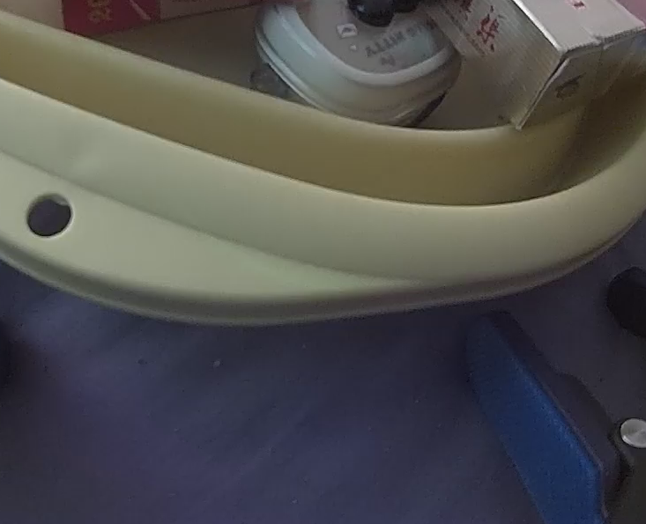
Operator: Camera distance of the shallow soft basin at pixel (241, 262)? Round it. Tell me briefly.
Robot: Around 7cm.
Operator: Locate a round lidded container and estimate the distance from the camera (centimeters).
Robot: (356, 59), 9cm
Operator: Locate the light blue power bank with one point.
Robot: I can't spot any light blue power bank.
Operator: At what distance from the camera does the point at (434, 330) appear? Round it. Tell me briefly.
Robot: Approximately 13cm.
